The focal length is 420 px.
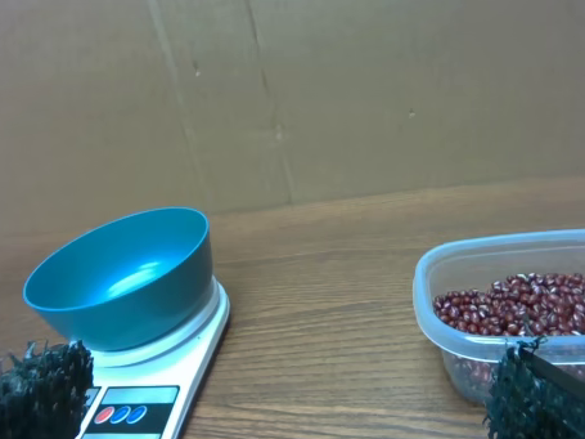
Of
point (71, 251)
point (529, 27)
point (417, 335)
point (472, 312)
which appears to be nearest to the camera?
point (472, 312)

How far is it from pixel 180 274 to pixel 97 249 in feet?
0.506

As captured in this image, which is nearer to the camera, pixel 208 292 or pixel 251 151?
pixel 208 292

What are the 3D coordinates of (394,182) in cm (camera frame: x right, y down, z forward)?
(14.8, -5.5, 61.0)

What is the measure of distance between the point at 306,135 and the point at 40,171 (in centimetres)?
48.4

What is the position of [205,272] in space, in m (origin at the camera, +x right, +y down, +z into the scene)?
(-0.078, 0.047, 0.375)

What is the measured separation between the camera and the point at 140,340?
0.345 metres

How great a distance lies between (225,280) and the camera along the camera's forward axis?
0.499 m

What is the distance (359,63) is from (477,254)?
0.330 metres

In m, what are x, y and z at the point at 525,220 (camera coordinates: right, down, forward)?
(0.264, 0.001, 0.470)

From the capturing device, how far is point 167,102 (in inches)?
24.73

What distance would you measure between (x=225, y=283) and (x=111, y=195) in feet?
1.156

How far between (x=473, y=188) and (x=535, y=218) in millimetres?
112

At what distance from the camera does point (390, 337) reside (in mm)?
356

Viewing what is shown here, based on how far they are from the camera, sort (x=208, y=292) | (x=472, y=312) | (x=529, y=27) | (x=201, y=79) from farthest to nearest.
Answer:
(x=201, y=79), (x=529, y=27), (x=208, y=292), (x=472, y=312)

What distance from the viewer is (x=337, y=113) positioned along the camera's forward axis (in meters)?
0.584

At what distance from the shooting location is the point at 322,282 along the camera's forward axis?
1.476 ft

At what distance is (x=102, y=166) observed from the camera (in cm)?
70.2

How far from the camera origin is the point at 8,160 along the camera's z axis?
2.421 feet

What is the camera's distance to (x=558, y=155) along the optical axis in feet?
1.794

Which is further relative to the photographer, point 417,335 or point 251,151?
point 251,151

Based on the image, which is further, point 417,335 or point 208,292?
point 208,292

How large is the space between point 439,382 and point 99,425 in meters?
0.255
